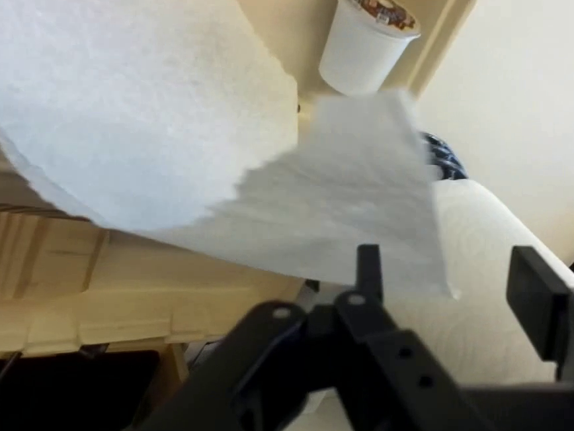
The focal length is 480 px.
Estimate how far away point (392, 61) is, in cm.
27.0
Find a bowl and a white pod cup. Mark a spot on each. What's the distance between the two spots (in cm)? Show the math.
Bowl: pixel (447, 24), depth ≈ 27.0 cm
White pod cup: pixel (363, 53), depth ≈ 26.1 cm
Offset across the image ≈ 5.1 cm
Depth offset = 27.0 - 26.1 = 0.9 cm
Total distance = √(offset across the image² + depth offset²) = √(5.1² + 0.9²) = 5.2 cm
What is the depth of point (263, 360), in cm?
9.9
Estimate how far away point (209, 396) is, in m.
0.089
